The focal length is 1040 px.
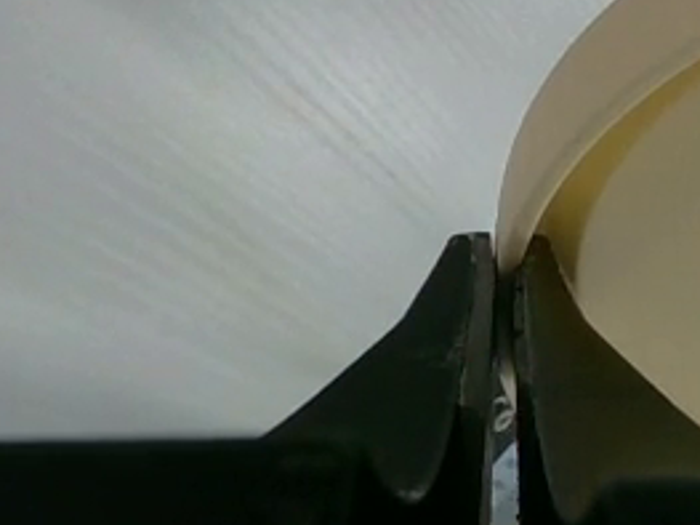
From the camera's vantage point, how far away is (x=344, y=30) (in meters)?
0.246

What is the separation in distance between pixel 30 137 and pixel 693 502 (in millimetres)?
201

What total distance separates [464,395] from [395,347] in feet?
0.048

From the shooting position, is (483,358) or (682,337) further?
(682,337)

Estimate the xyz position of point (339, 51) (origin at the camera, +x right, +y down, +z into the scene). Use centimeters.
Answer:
(-0.3, -5.1, 25.0)

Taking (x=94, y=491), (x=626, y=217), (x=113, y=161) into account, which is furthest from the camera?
(x=113, y=161)

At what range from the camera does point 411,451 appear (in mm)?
78

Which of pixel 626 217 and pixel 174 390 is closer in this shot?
pixel 626 217

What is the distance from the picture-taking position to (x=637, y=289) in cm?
14.1

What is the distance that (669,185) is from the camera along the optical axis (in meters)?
0.129

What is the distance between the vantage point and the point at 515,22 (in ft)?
0.916

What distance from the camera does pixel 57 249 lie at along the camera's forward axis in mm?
240

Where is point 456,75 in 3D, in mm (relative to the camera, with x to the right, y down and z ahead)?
(29, -51, 279)

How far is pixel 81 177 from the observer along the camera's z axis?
0.230 metres

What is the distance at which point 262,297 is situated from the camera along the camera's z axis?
290 mm

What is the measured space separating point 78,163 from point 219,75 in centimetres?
3.5

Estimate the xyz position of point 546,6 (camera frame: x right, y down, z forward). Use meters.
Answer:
(0.055, -0.071, 0.283)

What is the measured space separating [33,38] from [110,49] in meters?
0.016

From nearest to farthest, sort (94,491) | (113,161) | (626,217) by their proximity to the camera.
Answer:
(94,491) < (626,217) < (113,161)

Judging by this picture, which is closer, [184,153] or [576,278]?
[576,278]

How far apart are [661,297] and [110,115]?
0.129m

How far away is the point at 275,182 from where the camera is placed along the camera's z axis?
26.5cm

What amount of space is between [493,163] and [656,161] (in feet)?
0.619
